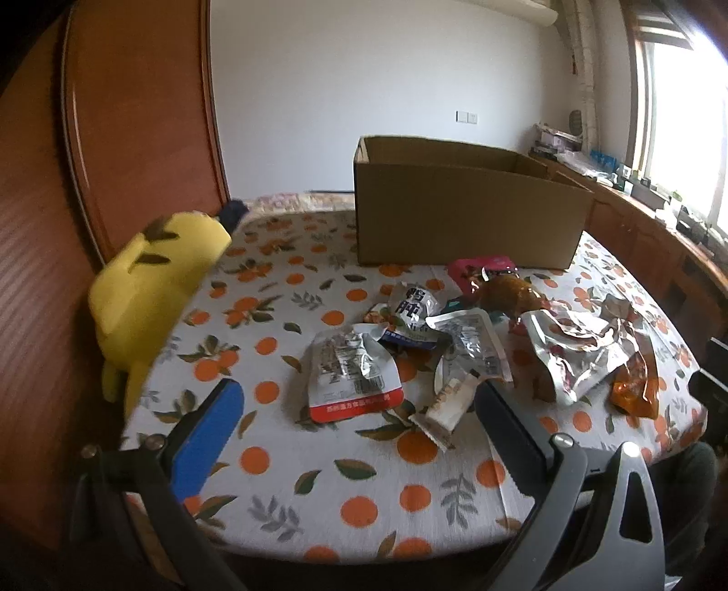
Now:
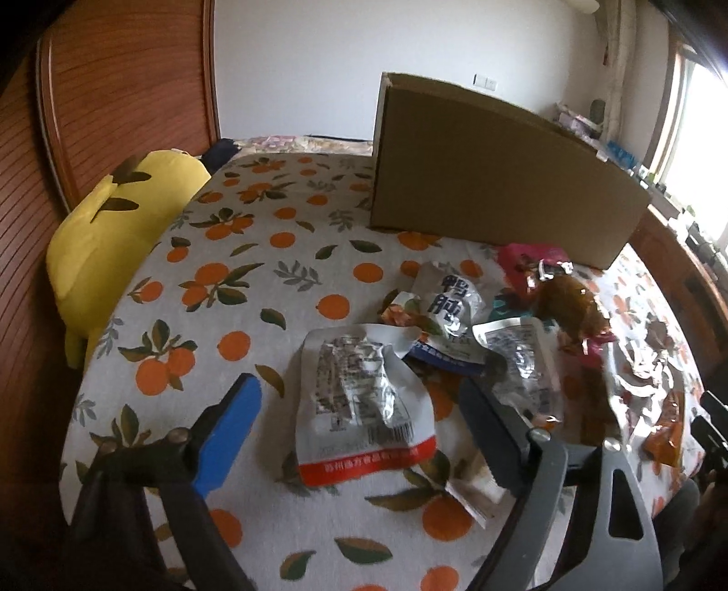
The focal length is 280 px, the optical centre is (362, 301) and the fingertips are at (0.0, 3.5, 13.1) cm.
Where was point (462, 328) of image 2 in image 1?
[421, 321]
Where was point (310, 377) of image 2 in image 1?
[318, 357]
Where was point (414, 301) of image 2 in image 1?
[387, 308]
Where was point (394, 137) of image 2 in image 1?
[366, 200]
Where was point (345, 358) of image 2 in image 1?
[339, 342]
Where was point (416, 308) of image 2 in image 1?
[387, 312]
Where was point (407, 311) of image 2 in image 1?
[382, 314]
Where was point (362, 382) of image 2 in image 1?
[349, 353]
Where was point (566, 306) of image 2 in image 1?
[503, 296]
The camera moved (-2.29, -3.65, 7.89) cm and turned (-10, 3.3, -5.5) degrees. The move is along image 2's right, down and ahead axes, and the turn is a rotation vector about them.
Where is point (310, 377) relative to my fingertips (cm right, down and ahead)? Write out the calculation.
Same point in image 1: (318, 357)
Lens distortion: small
With the camera's turn undone = (318, 357) rotated by (10, -3.3, 5.5) degrees = (299, 303)
Shift in y = 303 − 377 = -74 px
Pixels from centre = 303 − 301 = 2 px
Depth = (focal length × move down − pixels from centre × move ahead) ÷ shift = (280 × (-3.65) − 2 × 7.89) ÷ (-74) = (-1022 − 15.78) ÷ (-74) = -1037.78 ÷ (-74) = 14.0 cm
Right of the camera ≈ -2.7 cm
Down from the camera ≈ 4.0 cm
Offset = (right, down, depth) − fingertips = (-2.7, 4.0, 14.0) − (0.0, 3.5, 13.1) = (-2.7, 0.5, 0.9) cm
Would the fingertips close on that exact spot? maybe
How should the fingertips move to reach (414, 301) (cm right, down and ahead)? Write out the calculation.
Same point in image 1: (387, 308)
Lens distortion: small
With the camera's turn undone = (387, 308) rotated by (10, -3.3, 5.5) degrees = (373, 261)
Shift in x = 373 − 414 = -41 px
Pixels from centre = 373 − 362 = 11 px
Depth = (focal length × move right − pixels from centre × move ahead) ÷ shift = (280 × (-2.29) − 11 × 7.89) ÷ (-41) = (-641.2 − 86.79) ÷ (-41) = -727.99 ÷ (-41) = 17.8 cm
Right of the camera = (x − centre x) × depth ÷ focal length = (414 − 362) × 17.8 ÷ 280 = 3.3 cm
Down from the camera = (y − centre y) × depth ÷ focal length = (301 − 301) × 17.8 ÷ 280 = 0.0 cm
Offset = (right, down, depth) − fingertips = (3.3, 0.0, 17.8) − (0.0, 3.5, 13.1) = (3.3, -3.5, 4.7) cm
Would the fingertips close on that exact spot? no
